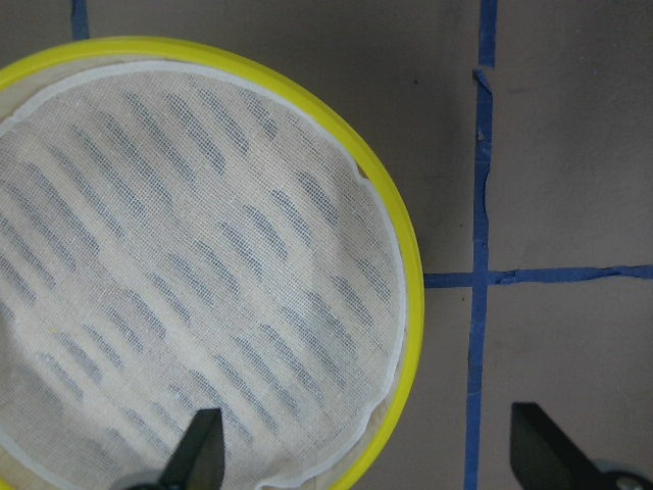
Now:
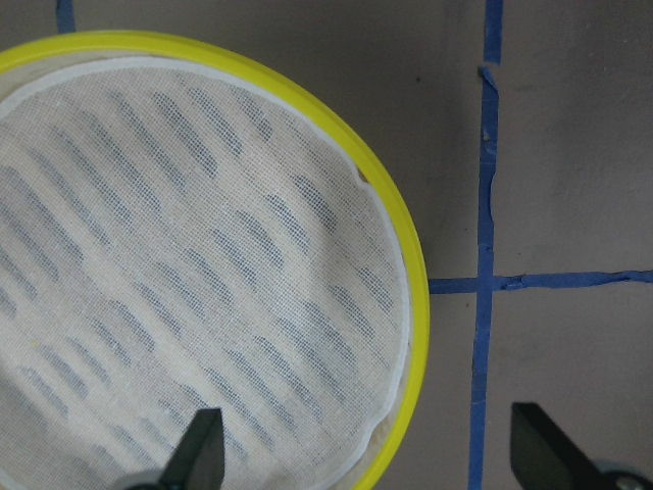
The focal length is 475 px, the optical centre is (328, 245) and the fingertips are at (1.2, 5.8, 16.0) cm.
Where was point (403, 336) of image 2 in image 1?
[399, 323]
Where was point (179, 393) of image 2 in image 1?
[188, 378]
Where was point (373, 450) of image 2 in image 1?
[372, 431]
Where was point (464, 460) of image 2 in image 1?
[461, 449]
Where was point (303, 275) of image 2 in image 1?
[306, 266]
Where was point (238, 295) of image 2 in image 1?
[244, 285]
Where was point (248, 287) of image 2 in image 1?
[254, 277]
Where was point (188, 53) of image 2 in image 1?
[198, 57]
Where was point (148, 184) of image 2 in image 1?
[161, 180]
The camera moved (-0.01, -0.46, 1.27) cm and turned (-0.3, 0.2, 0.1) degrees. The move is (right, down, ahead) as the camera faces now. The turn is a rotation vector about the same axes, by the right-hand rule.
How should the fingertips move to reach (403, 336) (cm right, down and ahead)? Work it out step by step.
Match in image 1: (399, 323)
Lens distortion: small
With the camera's turn undone = (399, 323) rotated by (0.3, -0.2, -0.1) degrees = (397, 320)
Shift in y = 320 − 336 = -16 px
Pixels from centre = 320 − 245 = 75 px
Depth = (focal length × move down − pixels from centre × move ahead) ÷ shift = (475 × (-0.46) − 75 × 1.27) ÷ (-16) = (-218.5 − 95.25) ÷ (-16) = -313.75 ÷ (-16) = 19.6 cm
Right of the camera = (x − centre x) × depth ÷ focal length = (403 − 328) × 19.6 ÷ 475 = 3.1 cm
Down from the camera = (y − centre y) × depth ÷ focal length = (336 − 245) × 19.6 ÷ 475 = 3.8 cm
From the fingertips = (right, down, depth) − fingertips = (3.1, 3.8, 19.6) − (1.2, 5.8, 16.0) = (1.9, -2.0, 3.6) cm
Between the fingers? no
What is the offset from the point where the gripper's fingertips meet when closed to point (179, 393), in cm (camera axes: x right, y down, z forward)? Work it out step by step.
Match in image 1: (188, 378)
Lens distortion: small
With the camera's turn undone = (188, 378) rotated by (0.3, -0.2, -0.1) degrees = (187, 376)
Shift in y = 376 − 393 = -17 px
Pixels from centre = 376 − 245 = 131 px
Depth = (focal length × move down − pixels from centre × move ahead) ÷ shift = (475 × (-0.46) − 131 × 1.27) ÷ (-17) = (-218.5 − 166.37) ÷ (-17) = -384.87 ÷ (-17) = 22.6 cm
Right of the camera = (x − centre x) × depth ÷ focal length = (179 − 328) × 22.6 ÷ 475 = -7.1 cm
Down from the camera = (y − centre y) × depth ÷ focal length = (393 − 245) × 22.6 ÷ 475 = 7.0 cm
From the fingertips = (right, down, depth) − fingertips = (-7.1, 7.0, 22.6) − (1.2, 5.8, 16.0) = (-8.3, 1.2, 6.6) cm
Between the fingers? no
